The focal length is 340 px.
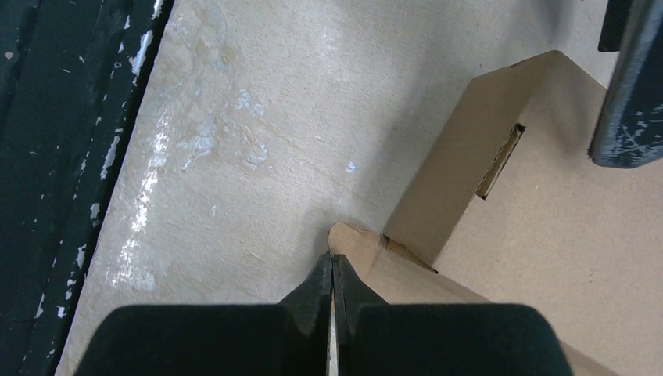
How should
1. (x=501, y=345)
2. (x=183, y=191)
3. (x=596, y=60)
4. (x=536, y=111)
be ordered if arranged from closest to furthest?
(x=501, y=345)
(x=536, y=111)
(x=183, y=191)
(x=596, y=60)

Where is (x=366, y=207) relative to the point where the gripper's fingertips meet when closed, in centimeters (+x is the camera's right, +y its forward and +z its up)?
(1.6, 2.0, 1.9)

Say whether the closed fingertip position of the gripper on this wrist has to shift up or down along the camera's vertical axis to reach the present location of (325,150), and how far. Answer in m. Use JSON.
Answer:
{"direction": "up", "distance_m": 0.046}

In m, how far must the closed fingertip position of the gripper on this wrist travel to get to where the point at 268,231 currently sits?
0.034

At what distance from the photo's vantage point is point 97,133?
0.140 meters

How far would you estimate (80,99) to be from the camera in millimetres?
137

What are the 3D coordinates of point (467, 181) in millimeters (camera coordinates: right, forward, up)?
(50, 129, 4)

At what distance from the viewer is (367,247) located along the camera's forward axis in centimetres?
16.1

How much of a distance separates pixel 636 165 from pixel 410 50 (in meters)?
0.102

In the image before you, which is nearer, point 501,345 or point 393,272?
point 501,345

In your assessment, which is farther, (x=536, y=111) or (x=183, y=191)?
(x=183, y=191)

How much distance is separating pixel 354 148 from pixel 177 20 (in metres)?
0.095

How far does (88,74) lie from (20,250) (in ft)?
0.256

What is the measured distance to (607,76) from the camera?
0.184 meters

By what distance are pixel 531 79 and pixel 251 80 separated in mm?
114

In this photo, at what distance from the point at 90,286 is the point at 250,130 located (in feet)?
0.325

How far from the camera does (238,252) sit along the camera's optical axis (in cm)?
15.9

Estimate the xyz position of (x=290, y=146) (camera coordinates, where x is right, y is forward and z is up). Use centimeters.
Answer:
(-2.2, 15.8, 2.2)

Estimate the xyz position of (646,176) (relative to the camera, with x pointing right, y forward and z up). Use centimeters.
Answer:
(12.1, 13.2, 0.6)

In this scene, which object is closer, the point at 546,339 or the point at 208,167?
the point at 546,339

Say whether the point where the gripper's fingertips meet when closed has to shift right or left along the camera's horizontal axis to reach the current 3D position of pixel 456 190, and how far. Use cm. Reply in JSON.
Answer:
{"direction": "right", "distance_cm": 4.8}

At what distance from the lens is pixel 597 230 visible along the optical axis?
0.130 meters

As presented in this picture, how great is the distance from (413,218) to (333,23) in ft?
0.314

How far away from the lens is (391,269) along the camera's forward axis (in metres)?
0.164

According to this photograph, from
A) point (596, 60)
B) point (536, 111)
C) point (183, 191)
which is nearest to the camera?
point (536, 111)

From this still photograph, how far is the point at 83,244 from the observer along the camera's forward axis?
14.4cm

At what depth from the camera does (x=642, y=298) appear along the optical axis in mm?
138
